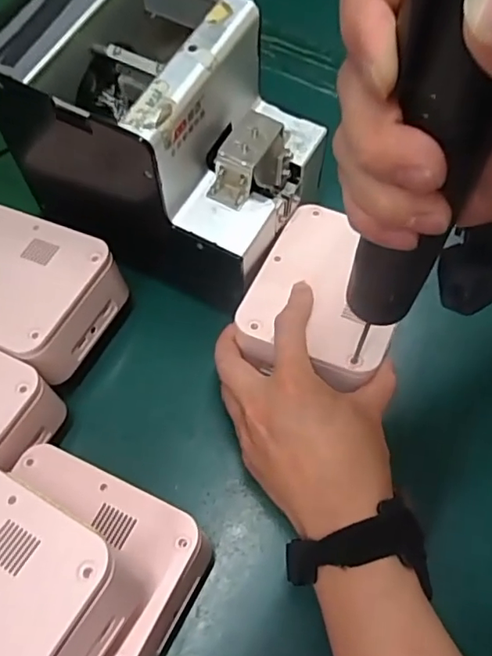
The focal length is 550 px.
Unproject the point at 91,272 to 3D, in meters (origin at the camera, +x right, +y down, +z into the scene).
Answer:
(-0.103, -0.033, 0.376)

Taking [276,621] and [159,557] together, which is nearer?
[159,557]

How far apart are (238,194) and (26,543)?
0.249m

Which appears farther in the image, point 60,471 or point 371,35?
point 60,471

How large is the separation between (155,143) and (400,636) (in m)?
0.291

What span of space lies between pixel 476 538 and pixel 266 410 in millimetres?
186

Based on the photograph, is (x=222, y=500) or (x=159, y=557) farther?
(x=222, y=500)

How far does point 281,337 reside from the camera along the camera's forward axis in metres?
0.326

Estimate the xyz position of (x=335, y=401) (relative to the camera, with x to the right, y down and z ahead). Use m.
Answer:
(0.051, 0.044, 0.307)

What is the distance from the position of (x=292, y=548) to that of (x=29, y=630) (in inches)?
5.60

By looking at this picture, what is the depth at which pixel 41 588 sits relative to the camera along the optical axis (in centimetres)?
22.5

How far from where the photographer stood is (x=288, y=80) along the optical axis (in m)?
0.541

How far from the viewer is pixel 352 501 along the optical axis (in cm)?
27.7

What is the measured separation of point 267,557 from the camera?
1.117 feet

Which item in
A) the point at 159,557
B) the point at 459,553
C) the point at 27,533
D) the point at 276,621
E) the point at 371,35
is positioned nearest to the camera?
the point at 371,35

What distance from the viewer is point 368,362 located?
13.21 inches

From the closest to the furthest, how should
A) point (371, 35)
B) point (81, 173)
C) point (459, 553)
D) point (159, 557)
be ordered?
1. point (371, 35)
2. point (159, 557)
3. point (459, 553)
4. point (81, 173)

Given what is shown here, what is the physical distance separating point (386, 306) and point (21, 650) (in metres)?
0.222

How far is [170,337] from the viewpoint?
0.425 m

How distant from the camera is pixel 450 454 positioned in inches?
15.29

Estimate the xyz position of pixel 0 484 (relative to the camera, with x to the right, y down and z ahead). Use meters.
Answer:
(-0.123, 0.080, 0.265)

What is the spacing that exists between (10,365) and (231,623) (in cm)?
21.3

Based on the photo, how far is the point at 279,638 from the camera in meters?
0.310
